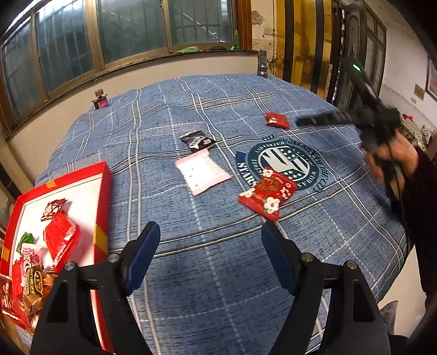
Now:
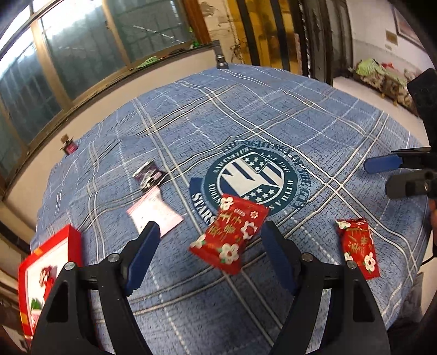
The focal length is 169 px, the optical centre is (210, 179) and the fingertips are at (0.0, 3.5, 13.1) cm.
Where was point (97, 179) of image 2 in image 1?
[142, 131]
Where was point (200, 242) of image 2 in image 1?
[250, 192]
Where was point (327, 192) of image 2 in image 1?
[338, 186]
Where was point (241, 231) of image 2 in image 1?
[281, 191]
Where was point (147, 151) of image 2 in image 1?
[196, 122]
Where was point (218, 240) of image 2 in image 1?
[265, 193]
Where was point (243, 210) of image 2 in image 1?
[281, 179]
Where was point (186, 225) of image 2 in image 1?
[233, 183]
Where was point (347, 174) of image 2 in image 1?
[352, 180]
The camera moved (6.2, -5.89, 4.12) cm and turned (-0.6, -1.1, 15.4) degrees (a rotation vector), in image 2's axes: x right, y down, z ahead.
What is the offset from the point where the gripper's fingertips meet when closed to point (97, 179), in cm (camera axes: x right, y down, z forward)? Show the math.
Same point in image 1: (142, 131)
Lens distortion: too large to triangulate
Depth by eye ≈ 26.7 cm
Right of the camera ≈ -21.3 cm
Down from the camera ≈ 0.1 cm
Offset = (right, down, depth) − fingertips = (-21.3, 0.1, 26.7) − (0.0, 3.5, 13.1) = (-21.3, -3.4, 13.6) cm
Would closing now pinch that exact spot? no
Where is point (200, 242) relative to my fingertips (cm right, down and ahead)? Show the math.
Same point in image 1: (250, 192)
Lens distortion: small
Corrected for the turn = (250, 192) rotated by (0.6, 1.1, -15.4) degrees = (255, 179)
Parallax in y = 179 − 242 = -63 px
Pixels from centre = 179 − 179 = 0 px
Depth = (focal length × move down − pixels from centre × move ahead) ÷ parallax = (169 × (-5.89) − 0 × 4.12) ÷ (-63) = (-995.41 − 0) ÷ (-63) = -995.41 ÷ (-63) = 15.8 cm
Right of the camera ≈ -1.0 cm
Down from the camera ≈ 6.2 cm
Offset = (right, down, depth) − fingertips = (-1.0, 6.2, 15.8) − (0.0, 3.5, 13.1) = (-1.0, 2.7, 2.7) cm
Would closing now pinch that exact spot? no
